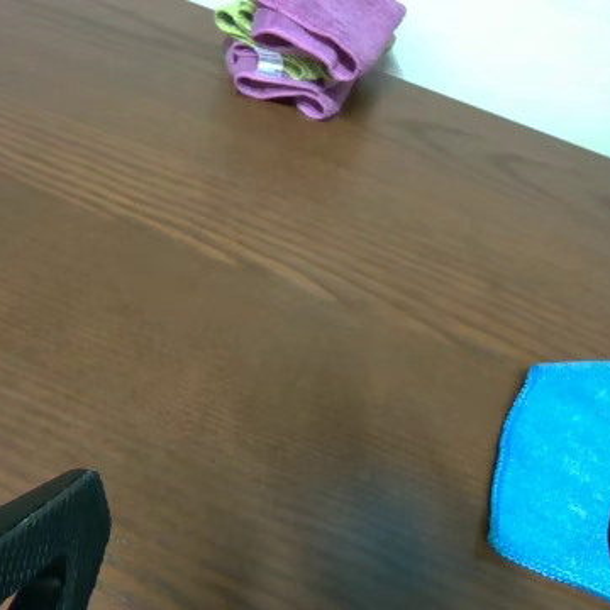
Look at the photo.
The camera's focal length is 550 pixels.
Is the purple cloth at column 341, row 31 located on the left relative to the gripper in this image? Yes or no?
Yes
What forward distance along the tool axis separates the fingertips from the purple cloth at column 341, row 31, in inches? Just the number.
15.5
